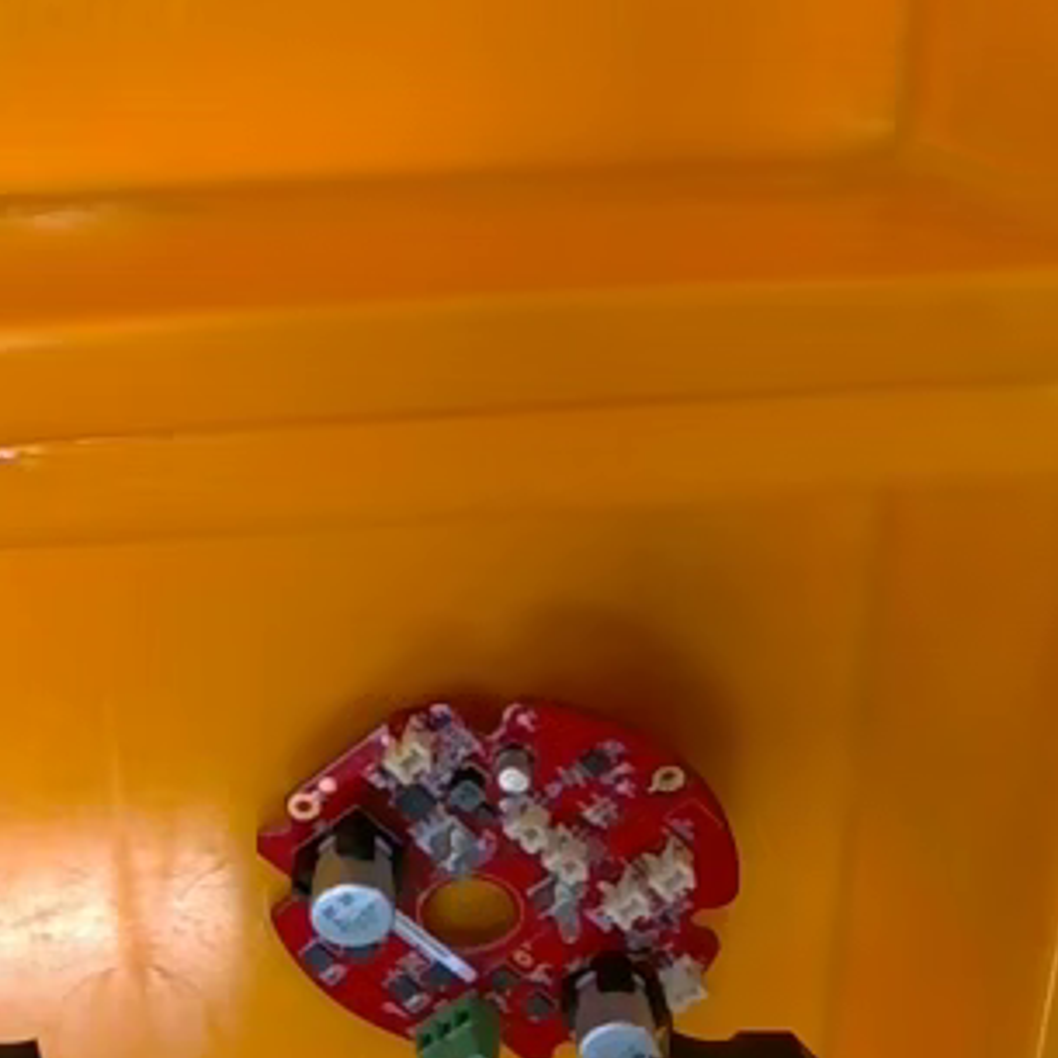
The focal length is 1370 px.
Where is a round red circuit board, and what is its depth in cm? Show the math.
Position in the image: (577, 837)
Edge pixels: (264, 829), (701, 911)
Span in pixels = sqrt((701 - 264)**2 + (911 - 829)**2) = 445 px
True span ~ 8.8 cm
Depth = focal length * true span / span in pixels = 1370 * 8.8 / 445 = 27.1 cm
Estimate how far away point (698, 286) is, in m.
0.173
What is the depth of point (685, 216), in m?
0.205
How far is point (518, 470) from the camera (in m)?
0.178
